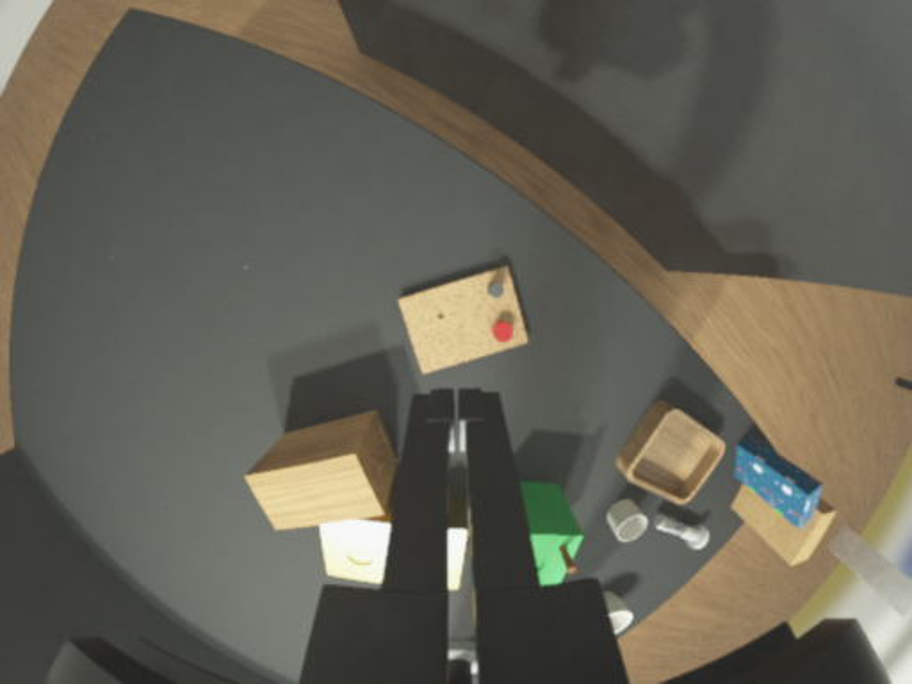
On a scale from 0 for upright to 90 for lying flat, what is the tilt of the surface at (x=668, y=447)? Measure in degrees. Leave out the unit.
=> 90
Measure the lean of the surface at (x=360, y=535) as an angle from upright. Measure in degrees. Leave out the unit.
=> 90
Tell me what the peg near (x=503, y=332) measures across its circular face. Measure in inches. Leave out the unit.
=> 0.6
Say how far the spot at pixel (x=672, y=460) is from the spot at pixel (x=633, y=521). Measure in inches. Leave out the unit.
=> 3.1
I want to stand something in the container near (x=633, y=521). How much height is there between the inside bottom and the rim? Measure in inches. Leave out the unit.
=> 1.0
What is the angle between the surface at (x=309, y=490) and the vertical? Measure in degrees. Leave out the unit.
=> 90
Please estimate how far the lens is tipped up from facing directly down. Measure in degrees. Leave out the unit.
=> 12
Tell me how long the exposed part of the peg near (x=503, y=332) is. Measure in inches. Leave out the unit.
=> 0.4
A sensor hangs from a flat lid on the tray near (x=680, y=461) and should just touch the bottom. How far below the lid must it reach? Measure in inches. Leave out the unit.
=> 0.8
